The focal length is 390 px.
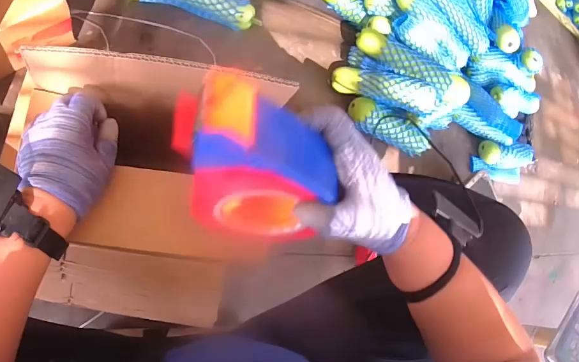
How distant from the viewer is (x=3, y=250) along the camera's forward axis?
10.19 inches

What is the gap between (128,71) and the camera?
1.158 feet

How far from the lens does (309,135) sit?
316 millimetres

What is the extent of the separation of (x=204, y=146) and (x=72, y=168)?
0.508 ft

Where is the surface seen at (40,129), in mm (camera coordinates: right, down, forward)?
(-234, -54, 317)

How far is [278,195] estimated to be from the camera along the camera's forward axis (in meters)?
0.30

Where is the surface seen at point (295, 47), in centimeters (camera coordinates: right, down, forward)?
(2.2, -31.8, 90.1)

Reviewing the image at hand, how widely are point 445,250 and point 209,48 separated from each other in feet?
2.19

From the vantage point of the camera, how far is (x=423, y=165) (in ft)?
3.21

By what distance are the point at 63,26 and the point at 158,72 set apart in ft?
1.49

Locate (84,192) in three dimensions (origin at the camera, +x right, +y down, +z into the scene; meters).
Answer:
(-0.184, 0.008, 0.320)

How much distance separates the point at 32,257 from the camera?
277 millimetres

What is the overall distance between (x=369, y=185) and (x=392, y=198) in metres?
0.03

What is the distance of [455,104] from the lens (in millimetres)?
906

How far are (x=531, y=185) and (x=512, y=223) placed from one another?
2.776 feet

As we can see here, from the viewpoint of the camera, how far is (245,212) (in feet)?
1.04

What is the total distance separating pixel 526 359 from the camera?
1.050 ft
